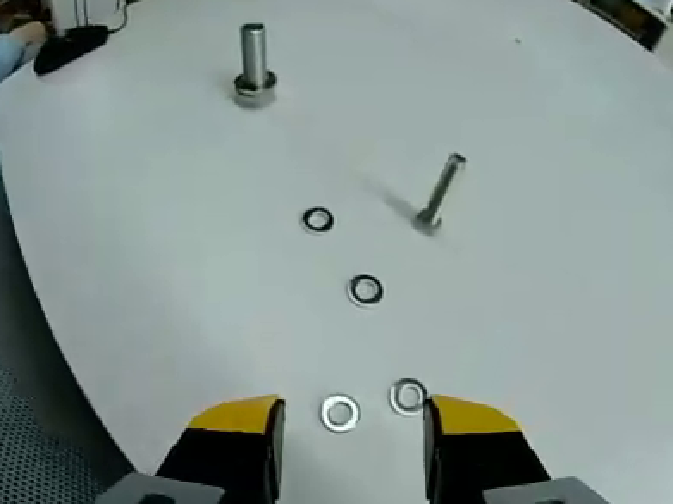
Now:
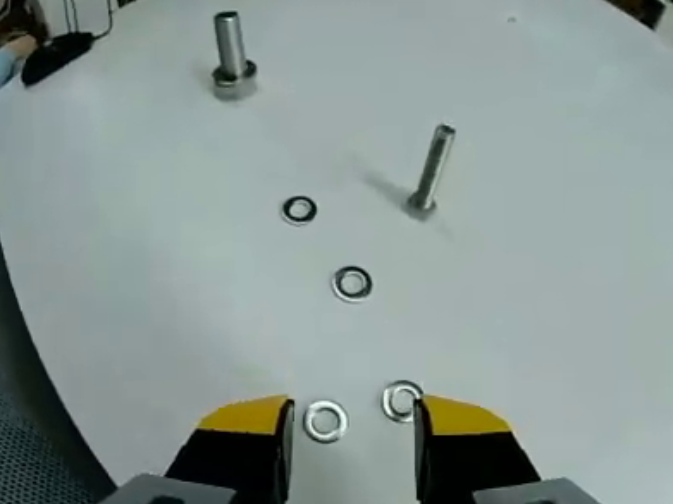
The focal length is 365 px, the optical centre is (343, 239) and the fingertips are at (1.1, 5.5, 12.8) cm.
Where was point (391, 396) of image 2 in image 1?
[398, 393]
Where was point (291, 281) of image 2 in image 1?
[307, 288]
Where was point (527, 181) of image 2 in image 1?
[526, 202]
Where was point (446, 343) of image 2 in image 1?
[448, 347]
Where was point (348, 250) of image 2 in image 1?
[362, 259]
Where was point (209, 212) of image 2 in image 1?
[229, 218]
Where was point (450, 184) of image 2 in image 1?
[456, 202]
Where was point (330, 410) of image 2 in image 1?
[344, 404]
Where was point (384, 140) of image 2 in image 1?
[394, 154]
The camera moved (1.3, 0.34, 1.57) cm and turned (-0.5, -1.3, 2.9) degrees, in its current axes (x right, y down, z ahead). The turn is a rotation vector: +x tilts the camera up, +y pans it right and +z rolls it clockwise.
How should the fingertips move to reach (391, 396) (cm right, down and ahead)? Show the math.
Match in image 1: (398, 393)
Lens distortion: small
Corrected for the turn = (398, 393) rotated by (0.5, 1.3, -2.9) degrees = (414, 387)
Parallax in x = 414 − 391 = 23 px
Pixels from centre = 414 − 343 = 71 px
Depth = (focal length × move right − pixels from centre × move ahead) ÷ parallax = (365 × 1.3 − 71 × 1.57) ÷ 23 = (474.5 − 111.47) ÷ 23 = 363.03 ÷ 23 = 15.8 cm
Right of the camera ≈ 2.2 cm
Down from the camera ≈ 7.4 cm
From the fingertips = (right, down, depth) − fingertips = (2.2, 7.4, 15.8) − (1.1, 5.5, 12.8) = (1.1, 1.9, 3.0) cm
Would closing now pinch that exact spot? no
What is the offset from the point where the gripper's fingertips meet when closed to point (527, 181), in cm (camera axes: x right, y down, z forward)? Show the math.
Match in image 1: (526, 202)
Lens distortion: too large to triangulate
Depth ≈ 22.1 cm
Right of the camera ≈ 12.4 cm
Down from the camera ≈ -3.9 cm
From the fingertips = (right, down, depth) − fingertips = (12.4, -3.9, 22.1) − (1.1, 5.5, 12.8) = (11.3, -9.4, 9.3) cm
Would closing now pinch that exact spot? no
